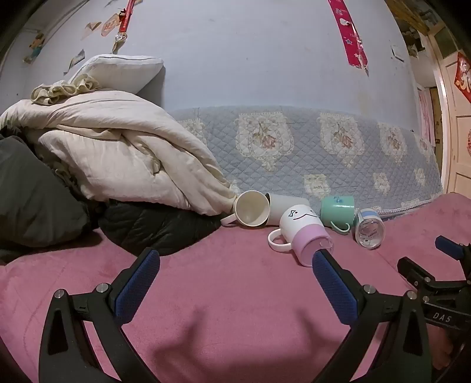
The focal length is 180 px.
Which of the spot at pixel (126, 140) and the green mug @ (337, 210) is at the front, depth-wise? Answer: That would be the spot at pixel (126, 140).
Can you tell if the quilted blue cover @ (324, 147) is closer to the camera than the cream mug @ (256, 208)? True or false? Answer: false
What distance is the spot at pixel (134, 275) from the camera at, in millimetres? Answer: Somewhere near 76 millimetres.
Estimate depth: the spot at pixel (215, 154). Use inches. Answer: 22.8 inches.
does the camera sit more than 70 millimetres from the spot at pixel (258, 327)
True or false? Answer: true
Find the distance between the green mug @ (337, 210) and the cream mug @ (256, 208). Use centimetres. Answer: Just about 20.5 centimetres.
